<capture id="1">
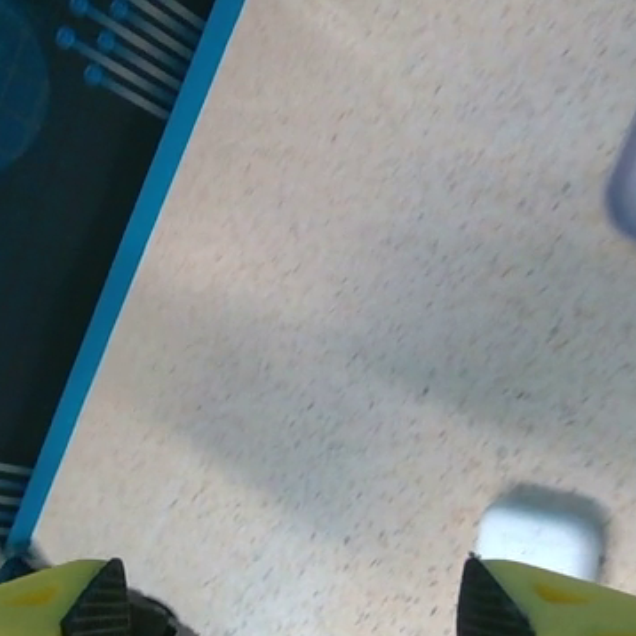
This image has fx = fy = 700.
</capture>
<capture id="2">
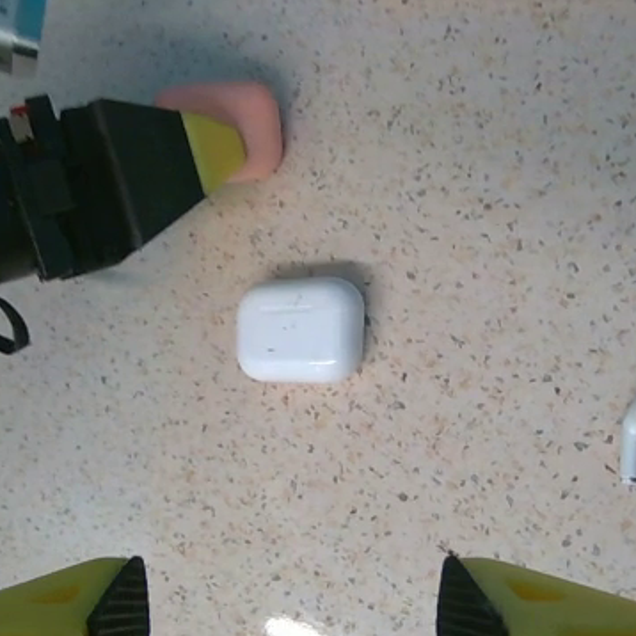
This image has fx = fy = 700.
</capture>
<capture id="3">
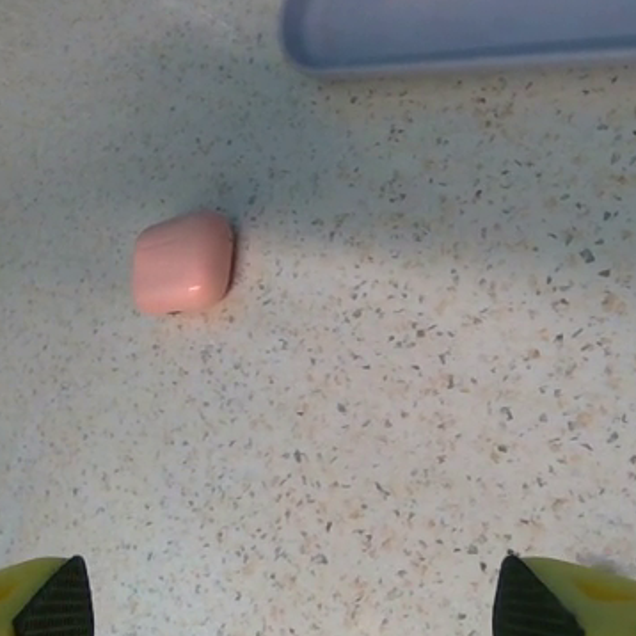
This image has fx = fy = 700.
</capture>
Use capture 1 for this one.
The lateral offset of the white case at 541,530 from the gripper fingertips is 4.7 inches right.
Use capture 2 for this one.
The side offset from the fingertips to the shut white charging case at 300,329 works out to 0.2 inches right.
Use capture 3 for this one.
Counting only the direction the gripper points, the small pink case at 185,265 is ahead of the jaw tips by 8.5 inches.
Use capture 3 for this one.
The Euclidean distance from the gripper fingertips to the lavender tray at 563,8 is 8.1 inches.
